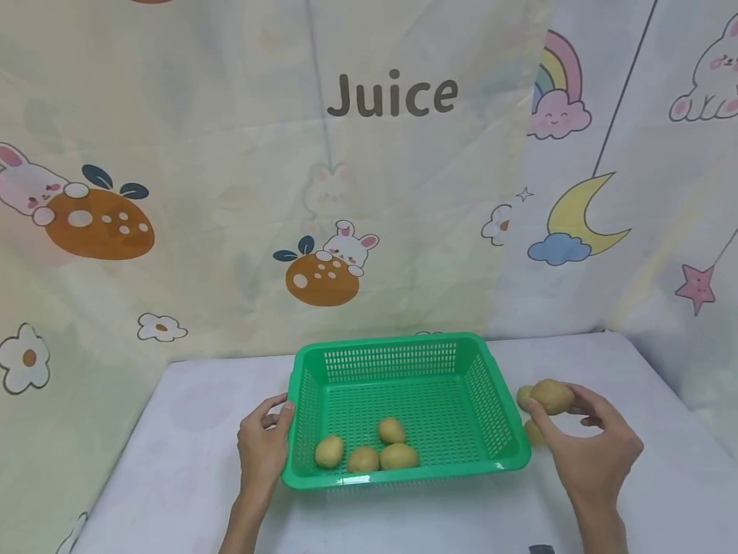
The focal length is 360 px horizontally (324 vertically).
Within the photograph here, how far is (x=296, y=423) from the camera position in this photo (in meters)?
0.549

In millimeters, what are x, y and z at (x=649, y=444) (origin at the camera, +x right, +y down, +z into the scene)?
(507, 336, 631)

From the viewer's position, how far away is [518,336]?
813 mm

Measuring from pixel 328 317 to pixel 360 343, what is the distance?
94 millimetres

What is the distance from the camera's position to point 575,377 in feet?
2.529

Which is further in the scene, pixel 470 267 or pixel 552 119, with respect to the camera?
pixel 470 267

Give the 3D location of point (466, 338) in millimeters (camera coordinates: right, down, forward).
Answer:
(182, 128, 665)

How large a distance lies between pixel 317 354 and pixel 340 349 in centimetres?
4.2

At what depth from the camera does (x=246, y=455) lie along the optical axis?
0.487 m

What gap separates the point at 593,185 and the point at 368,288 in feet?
1.365

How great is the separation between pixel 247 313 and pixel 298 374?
18.2 centimetres

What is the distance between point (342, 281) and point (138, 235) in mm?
323

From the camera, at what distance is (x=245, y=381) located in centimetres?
74.2

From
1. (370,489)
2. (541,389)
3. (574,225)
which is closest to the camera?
(541,389)

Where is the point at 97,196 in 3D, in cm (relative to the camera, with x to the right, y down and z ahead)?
(-37.1, -12.2, 50.4)

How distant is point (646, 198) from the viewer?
1.901 feet

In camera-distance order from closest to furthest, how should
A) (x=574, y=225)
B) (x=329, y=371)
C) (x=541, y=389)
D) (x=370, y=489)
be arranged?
(x=541, y=389), (x=370, y=489), (x=574, y=225), (x=329, y=371)

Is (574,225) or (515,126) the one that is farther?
(574,225)

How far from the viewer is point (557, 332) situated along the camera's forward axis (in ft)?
2.670

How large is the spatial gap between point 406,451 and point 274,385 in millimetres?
314

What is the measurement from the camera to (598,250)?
63.8cm

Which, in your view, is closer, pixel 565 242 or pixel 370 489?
pixel 370 489

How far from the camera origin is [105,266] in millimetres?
571
